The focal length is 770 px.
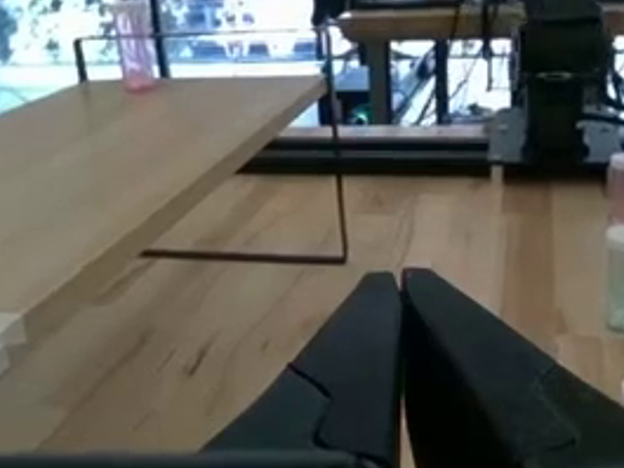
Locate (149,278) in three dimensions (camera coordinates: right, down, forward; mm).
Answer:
(-125, 33, 595)

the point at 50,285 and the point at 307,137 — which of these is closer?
the point at 50,285

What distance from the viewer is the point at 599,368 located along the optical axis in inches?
17.25

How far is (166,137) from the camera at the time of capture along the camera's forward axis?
0.410 metres

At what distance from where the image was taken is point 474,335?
83 mm

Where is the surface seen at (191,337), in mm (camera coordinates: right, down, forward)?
(-78, 67, 508)

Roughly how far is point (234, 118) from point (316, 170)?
0.376 m

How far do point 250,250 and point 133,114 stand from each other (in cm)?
19.4

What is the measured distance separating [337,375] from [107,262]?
212 mm

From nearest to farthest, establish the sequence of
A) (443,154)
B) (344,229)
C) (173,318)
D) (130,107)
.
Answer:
(130,107)
(173,318)
(344,229)
(443,154)

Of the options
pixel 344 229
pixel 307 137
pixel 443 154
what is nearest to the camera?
pixel 344 229

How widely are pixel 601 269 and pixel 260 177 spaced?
37.5cm

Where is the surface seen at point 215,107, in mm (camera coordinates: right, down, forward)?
(-60, -79, 468)

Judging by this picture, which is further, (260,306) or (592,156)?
(592,156)

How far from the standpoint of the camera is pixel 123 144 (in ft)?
1.330

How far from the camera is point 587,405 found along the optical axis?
0.220 feet

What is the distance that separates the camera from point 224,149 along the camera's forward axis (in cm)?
38.2

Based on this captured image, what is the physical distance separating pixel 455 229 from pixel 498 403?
1.910 ft

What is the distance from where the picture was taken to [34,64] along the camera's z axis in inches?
171.86

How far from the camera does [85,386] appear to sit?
0.464 m

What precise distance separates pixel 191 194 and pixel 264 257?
0.921ft

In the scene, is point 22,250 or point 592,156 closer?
point 22,250

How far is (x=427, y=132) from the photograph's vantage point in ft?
2.851
